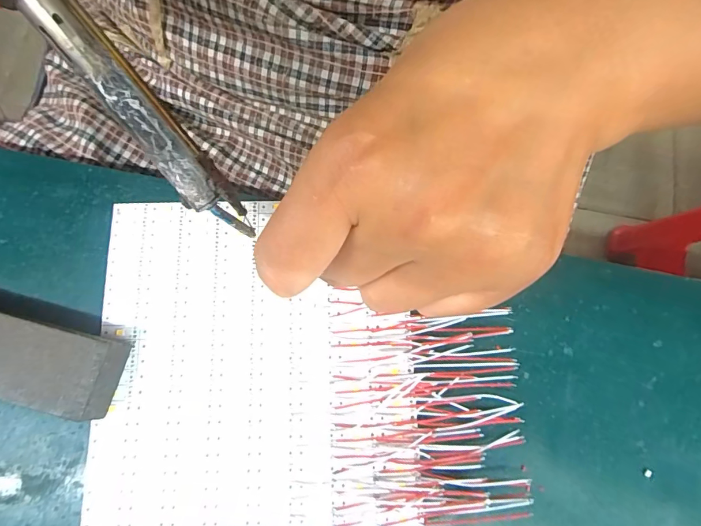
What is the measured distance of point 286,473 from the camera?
0.177m

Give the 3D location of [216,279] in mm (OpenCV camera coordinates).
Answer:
(-63, 8, 195)

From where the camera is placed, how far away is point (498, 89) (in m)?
0.115

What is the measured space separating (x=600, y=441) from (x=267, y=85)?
248 millimetres

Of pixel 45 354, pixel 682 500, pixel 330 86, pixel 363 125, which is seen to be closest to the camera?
pixel 363 125

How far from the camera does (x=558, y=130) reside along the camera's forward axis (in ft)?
0.398

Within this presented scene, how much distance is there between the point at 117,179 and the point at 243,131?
8.5cm

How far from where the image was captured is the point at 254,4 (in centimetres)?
21.4

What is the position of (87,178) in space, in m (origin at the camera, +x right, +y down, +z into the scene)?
(-0.130, -0.042, 0.203)

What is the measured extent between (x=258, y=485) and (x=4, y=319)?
0.125m

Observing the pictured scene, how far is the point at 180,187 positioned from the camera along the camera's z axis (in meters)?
0.157

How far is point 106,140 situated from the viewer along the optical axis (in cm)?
26.1

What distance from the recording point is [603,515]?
0.184 meters

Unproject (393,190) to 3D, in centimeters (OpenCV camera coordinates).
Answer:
(1.1, -1.8, 10.8)

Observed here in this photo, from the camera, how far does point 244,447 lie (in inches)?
7.03

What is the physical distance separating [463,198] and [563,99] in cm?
4.4

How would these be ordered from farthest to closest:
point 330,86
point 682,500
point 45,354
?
point 330,86 → point 682,500 → point 45,354

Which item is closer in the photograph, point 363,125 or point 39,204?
point 363,125

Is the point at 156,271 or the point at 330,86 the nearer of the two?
the point at 156,271

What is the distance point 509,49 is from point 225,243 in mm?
140

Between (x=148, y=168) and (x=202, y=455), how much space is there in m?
0.185

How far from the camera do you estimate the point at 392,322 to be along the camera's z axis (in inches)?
7.58
